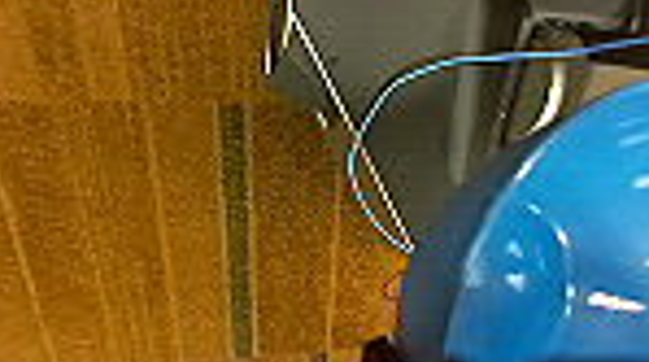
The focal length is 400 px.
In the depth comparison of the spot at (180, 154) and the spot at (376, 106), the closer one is the spot at (376, 106).
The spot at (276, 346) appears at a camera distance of ninety-six centimetres.
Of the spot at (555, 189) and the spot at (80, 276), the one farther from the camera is the spot at (80, 276).
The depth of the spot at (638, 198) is sixteen centimetres.
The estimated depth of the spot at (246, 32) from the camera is sixty-seven centimetres.
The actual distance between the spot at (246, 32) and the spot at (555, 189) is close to sixty-one centimetres.
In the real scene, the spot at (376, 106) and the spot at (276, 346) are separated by seventy-five centimetres, point to point.
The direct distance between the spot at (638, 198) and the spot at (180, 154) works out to seventy centimetres.
